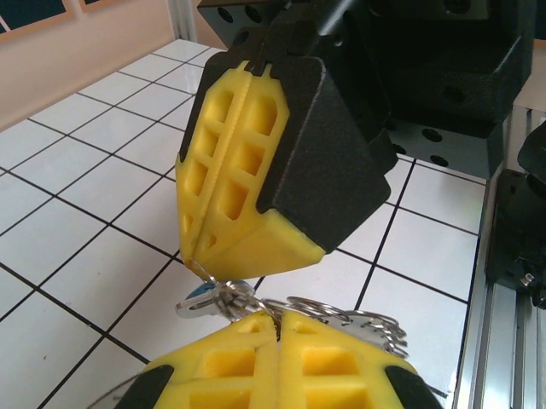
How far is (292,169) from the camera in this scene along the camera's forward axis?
8.2 cm

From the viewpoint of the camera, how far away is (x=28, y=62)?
576 millimetres

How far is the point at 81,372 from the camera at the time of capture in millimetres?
294

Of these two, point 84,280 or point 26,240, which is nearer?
point 84,280

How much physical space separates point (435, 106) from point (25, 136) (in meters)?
0.62

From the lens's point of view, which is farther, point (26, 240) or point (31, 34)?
point (31, 34)

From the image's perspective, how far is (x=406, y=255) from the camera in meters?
0.38

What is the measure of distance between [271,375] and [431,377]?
0.30 meters

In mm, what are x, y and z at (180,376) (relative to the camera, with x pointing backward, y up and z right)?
(-61, -31, -17)

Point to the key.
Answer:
(205, 298)

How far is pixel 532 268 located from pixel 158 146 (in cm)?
50.4

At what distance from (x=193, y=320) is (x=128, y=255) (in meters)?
0.12

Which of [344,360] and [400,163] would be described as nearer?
[344,360]

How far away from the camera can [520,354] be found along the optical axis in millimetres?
309

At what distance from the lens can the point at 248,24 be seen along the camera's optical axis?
115 millimetres

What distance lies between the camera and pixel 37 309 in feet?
1.09

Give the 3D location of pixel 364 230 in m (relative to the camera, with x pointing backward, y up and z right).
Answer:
(-0.405, -0.029, 0.112)

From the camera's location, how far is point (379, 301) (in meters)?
0.34
